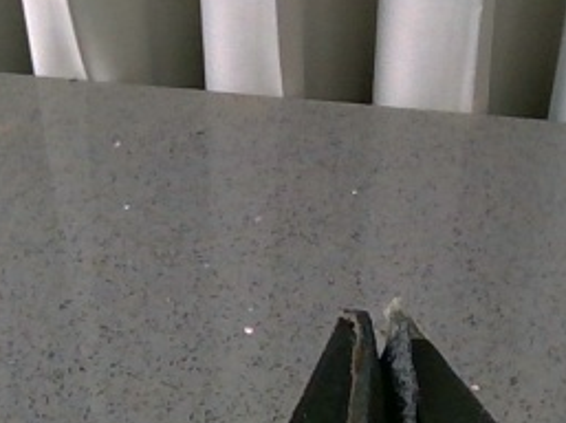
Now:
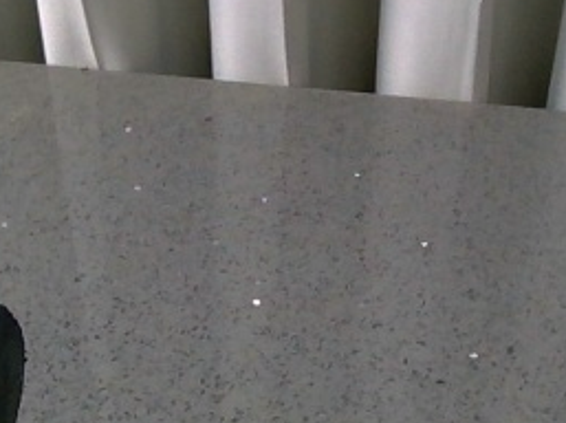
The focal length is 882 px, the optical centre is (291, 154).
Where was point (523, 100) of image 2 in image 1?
[524, 111]
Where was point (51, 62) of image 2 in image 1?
[39, 73]
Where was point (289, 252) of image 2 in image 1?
[283, 275]
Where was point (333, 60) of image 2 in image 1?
[329, 70]
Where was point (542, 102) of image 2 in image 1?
[544, 113]
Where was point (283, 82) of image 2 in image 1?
[277, 93]
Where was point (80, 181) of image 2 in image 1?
[67, 200]
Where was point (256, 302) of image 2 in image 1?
[248, 331]
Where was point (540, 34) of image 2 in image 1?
[542, 43]
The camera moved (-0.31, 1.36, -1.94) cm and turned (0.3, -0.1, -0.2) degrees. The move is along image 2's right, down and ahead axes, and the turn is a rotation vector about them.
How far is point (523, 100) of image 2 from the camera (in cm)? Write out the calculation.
Match in image 1: (524, 111)
Lens distortion: small
Without the rotation = (524, 111) rotated by (-0.3, 0.1, 0.2) degrees = (526, 116)
Disparity in y = 116 − 100 = 16 px
Pixels from centre = 116 − 154 = -38 px
Depth = (focal length × move down − pixels from centre × move ahead) ÷ disparity = (882 × 1.36 − (-38) × (-1.94)) ÷ 16 = (1199.52 − 73.72) ÷ 16 = 1125.8 ÷ 16 = 70.4 cm
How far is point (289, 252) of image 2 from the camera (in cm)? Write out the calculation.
Match in image 1: (283, 275)
Lens distortion: small
Without the rotation = (283, 275) rotated by (-0.3, 0.1, 0.2) degrees = (284, 280)
Disparity in y = 280 − 252 = 28 px
Pixels from centre = 280 − 154 = 126 px
Depth = (focal length × move down − pixels from centre × move ahead) ÷ disparity = (882 × 1.36 − 126 × (-1.94)) ÷ 28 = (1199.52 − (-244.44)) ÷ 28 = 1443.96 ÷ 28 = 51.6 cm
